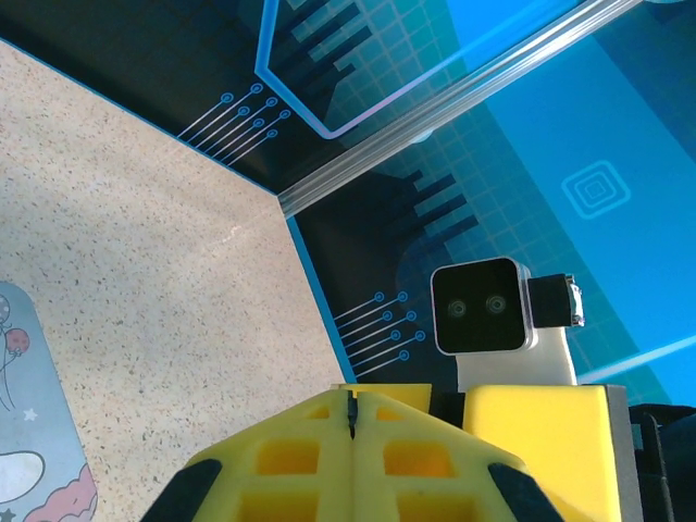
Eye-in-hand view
the point at <399, 199> distance to camera = 77.8 cm
line length the point at <246, 64> to the point at <159, 434> = 45.1 cm
the point at <159, 434> range from camera = 33.9 cm
Euclidean distance the point at <153, 470> to the point at <88, 206> = 24.0 cm
the point at <153, 470> distance from viewpoint = 31.9 cm
nearer of the point at <85, 114> and the point at <246, 64> = the point at <85, 114>
the point at <88, 206> camera range = 38.8 cm
camera depth of the point at <353, 443> = 6.8 cm
